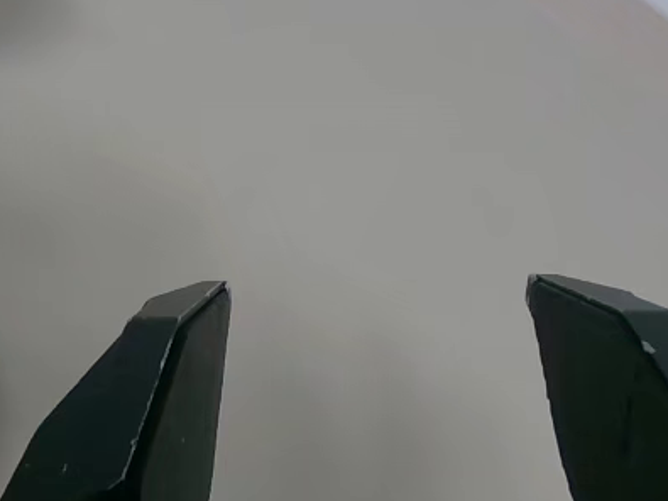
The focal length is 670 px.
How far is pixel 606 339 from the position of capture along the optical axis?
8.0 centimetres

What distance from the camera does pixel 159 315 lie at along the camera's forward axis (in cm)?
7.8

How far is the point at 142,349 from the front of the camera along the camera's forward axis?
0.236ft

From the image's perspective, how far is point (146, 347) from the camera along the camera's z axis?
72 mm

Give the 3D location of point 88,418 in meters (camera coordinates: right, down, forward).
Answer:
(-0.024, 0.016, 0.064)

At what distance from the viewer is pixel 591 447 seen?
0.08 m

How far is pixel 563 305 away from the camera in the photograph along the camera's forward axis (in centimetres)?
9.3

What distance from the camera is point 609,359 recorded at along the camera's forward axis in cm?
7.9

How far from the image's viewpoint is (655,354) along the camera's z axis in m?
0.07

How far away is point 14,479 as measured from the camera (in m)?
0.06
